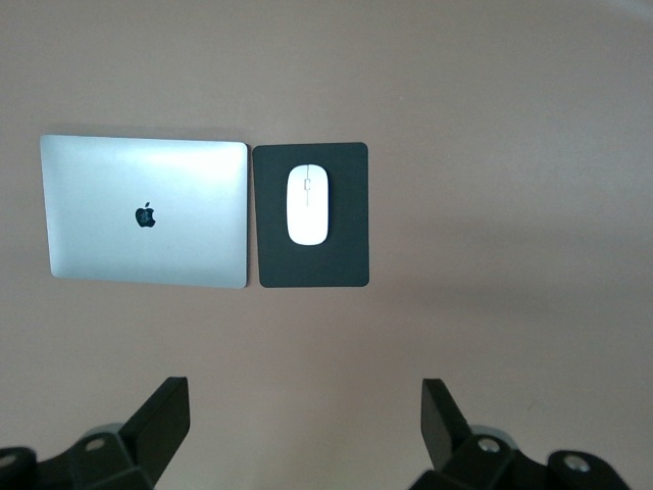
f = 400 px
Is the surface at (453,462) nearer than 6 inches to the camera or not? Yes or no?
Yes.
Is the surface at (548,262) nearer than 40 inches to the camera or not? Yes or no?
Yes.
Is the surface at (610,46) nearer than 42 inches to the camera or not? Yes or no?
Yes.
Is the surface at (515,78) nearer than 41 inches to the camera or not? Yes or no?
Yes.
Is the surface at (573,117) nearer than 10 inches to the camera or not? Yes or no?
No.
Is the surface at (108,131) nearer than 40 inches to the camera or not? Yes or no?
Yes.
